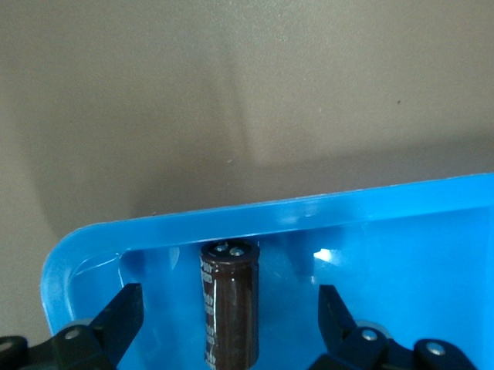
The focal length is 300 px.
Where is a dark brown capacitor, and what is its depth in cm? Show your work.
Location: (228, 262)
Opposite edges: (204, 305), (258, 305)
Size in pixels = 258 - 204 = 54 px
True size ≈ 2.6 cm
Depth = focal length * true size / size in pixels = 300 * 2.6 / 54 = 14.4 cm
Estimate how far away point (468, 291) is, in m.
0.168
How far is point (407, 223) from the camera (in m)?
0.160
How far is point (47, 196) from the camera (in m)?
0.161
